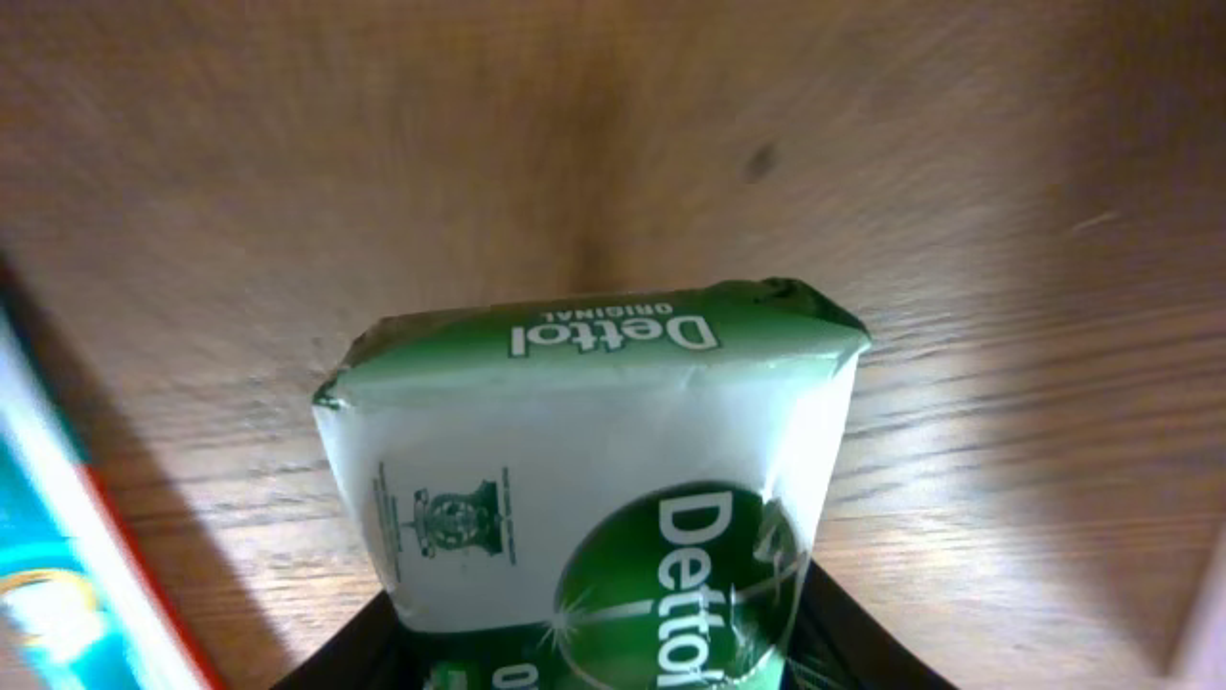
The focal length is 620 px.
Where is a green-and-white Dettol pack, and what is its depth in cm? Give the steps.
Pixel: (581, 443)
Opposite edges: (340, 484), (826, 484)
Apparent size = 826 - 340 = 486 px
Real size ≈ 4.8 cm
Distance = focal length × real size / apparent size = 620 × 4.8 / 486 = 6.1 cm
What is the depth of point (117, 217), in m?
0.100
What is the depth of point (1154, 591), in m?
0.142
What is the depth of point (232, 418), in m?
0.115
